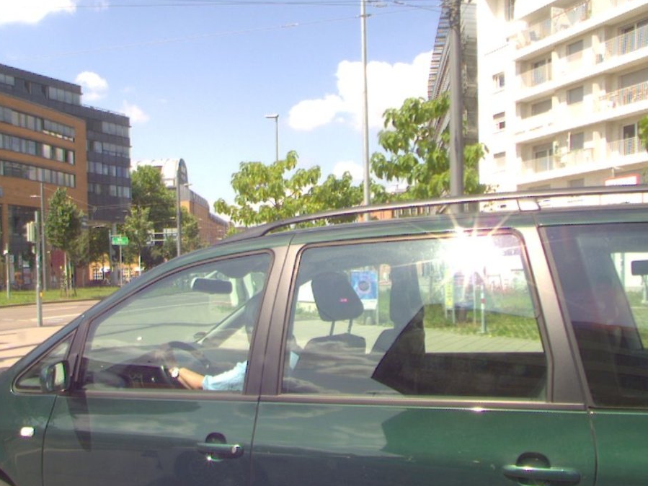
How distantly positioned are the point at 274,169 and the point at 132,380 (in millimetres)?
26452

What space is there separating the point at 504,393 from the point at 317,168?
24478 mm

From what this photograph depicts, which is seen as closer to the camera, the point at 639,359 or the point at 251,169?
the point at 639,359

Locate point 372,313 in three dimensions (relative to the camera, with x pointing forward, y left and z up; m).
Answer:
(2.70, -0.18, -0.26)

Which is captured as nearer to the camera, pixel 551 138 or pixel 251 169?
pixel 251 169

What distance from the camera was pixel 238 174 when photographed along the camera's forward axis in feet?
91.4

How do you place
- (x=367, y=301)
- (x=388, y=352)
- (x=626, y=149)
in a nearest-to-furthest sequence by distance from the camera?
(x=367, y=301) < (x=388, y=352) < (x=626, y=149)

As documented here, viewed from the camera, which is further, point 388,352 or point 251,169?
point 251,169

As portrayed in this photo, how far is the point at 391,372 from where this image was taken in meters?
3.16

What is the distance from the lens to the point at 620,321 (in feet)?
6.74

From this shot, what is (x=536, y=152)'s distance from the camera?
51222mm

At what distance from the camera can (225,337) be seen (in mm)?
4332

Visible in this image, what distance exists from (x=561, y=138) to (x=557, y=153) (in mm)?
1023

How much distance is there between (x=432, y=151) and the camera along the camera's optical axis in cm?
1920

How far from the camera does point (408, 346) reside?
3262mm

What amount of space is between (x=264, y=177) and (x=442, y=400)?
2397 centimetres

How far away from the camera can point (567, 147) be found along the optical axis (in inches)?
1883

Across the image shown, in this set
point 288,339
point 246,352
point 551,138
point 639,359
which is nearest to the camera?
point 639,359

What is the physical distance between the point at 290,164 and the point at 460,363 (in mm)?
24752

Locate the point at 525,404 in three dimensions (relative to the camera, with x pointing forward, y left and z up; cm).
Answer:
(361, -99, -78)

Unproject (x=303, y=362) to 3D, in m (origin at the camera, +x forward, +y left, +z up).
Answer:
(2.43, 0.07, -0.40)

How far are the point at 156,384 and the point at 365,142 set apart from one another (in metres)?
14.2

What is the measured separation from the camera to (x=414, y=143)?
2061 cm
